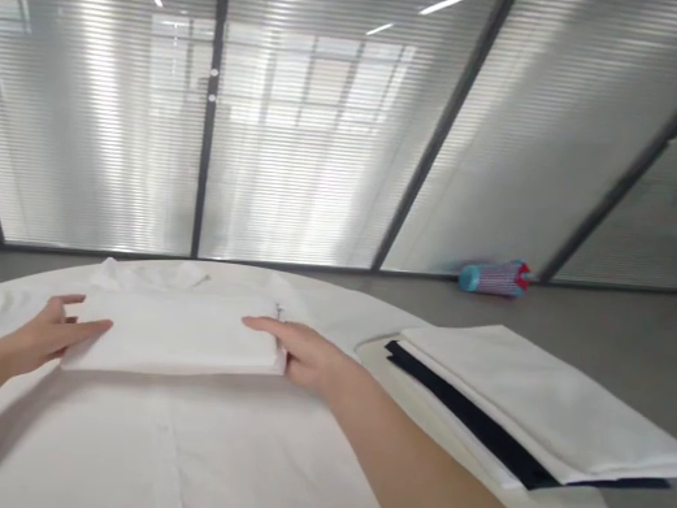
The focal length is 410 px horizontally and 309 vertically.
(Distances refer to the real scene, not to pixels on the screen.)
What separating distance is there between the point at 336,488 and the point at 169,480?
145mm

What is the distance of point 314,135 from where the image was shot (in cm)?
681.8

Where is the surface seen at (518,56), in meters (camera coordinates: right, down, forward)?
(0.946, -1.446, 3.000)

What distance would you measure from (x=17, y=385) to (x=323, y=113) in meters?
7.147

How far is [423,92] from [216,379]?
5679 millimetres

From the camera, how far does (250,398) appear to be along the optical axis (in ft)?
1.406

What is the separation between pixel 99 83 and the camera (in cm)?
310.4

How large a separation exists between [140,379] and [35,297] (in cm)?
27.3

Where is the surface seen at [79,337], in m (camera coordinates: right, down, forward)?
(-0.258, 0.109, 0.358)

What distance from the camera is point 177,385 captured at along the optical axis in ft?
1.354

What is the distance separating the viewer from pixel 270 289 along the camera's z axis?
0.671 metres

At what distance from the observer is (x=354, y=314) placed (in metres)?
0.656

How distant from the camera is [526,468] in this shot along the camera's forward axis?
382 mm

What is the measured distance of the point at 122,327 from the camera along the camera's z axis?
390 mm

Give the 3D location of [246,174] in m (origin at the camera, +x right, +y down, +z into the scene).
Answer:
(-1.374, -1.555, 6.281)

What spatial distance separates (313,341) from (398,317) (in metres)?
0.296

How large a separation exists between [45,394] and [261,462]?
240 mm

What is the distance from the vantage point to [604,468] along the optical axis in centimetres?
36.1
